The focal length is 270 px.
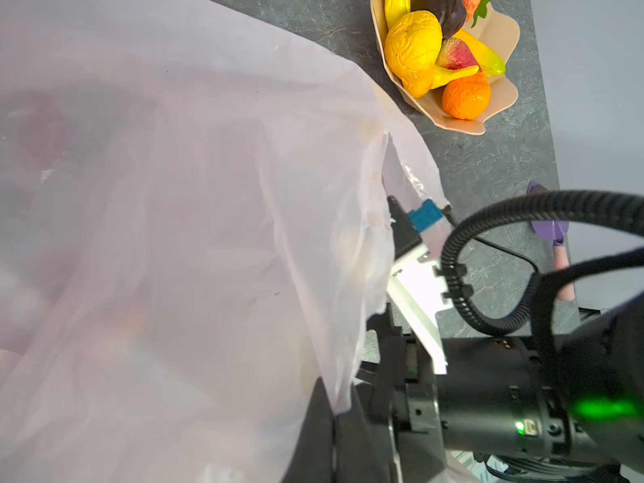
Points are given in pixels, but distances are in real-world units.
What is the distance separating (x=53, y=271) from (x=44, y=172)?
0.071 m

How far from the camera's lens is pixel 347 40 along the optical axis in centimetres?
34.6

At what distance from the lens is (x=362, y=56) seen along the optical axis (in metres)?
0.353

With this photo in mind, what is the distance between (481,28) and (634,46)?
0.995 feet

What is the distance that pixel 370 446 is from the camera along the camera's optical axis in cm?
6.6

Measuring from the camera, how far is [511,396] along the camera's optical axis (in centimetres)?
13.0

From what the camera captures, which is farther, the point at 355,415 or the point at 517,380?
the point at 517,380

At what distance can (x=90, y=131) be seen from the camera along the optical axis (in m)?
0.219

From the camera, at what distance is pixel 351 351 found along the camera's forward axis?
9.0 centimetres

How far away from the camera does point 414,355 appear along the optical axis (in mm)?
150

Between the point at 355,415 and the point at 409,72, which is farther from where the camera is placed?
the point at 409,72

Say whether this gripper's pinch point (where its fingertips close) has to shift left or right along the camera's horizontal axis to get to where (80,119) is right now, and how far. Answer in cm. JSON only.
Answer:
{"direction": "left", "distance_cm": 19.3}

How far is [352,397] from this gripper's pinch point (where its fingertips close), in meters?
0.019

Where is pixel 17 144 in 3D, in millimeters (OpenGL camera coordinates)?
(-224, 67, -201)

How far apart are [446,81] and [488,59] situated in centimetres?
8.4

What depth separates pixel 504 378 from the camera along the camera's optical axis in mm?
134

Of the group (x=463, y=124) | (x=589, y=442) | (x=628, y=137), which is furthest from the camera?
(x=628, y=137)

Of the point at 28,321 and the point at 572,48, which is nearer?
the point at 28,321

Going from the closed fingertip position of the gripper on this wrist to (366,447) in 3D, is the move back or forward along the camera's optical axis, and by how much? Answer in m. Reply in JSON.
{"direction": "back", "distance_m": 0.031}

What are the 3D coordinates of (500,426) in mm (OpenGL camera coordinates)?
(84, -82, -128)

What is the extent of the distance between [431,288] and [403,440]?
0.074m

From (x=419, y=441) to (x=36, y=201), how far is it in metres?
0.295

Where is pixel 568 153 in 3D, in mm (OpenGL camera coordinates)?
(498, 167, -539)

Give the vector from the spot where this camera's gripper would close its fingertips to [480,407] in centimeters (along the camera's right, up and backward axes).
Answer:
(7.6, -2.6, -3.5)

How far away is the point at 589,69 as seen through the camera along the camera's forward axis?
0.492 metres

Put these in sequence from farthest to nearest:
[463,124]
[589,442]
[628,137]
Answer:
[628,137] > [463,124] > [589,442]

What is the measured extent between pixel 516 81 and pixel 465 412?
60.5cm
